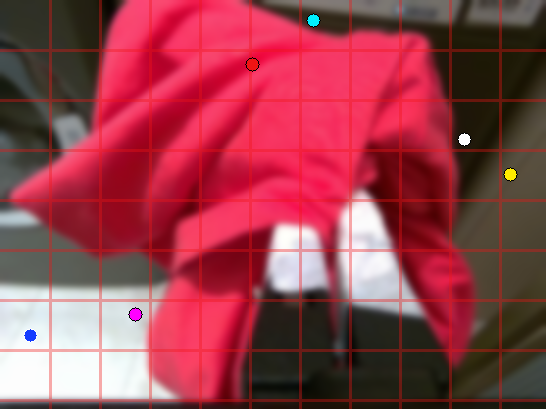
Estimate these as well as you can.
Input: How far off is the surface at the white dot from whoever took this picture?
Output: around 684 mm
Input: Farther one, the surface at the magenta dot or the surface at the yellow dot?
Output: the surface at the magenta dot
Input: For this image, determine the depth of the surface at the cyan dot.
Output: around 526 mm
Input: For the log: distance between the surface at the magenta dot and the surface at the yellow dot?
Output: around 1037 mm
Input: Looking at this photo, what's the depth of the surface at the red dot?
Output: around 143 mm
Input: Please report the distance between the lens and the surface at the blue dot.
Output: around 1049 mm
